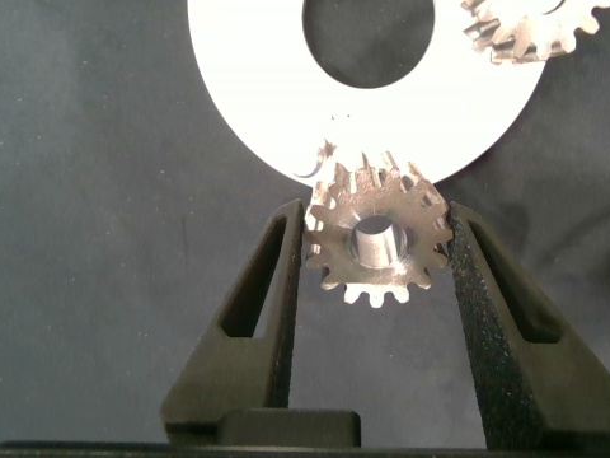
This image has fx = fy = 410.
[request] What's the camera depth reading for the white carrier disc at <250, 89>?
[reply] 168 mm
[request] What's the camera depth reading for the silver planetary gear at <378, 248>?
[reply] 120 mm
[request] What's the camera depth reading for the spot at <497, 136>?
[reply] 161 mm
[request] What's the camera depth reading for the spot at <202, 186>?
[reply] 192 mm
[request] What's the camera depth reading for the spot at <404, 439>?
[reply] 225 mm
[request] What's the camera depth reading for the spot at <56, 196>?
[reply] 203 mm
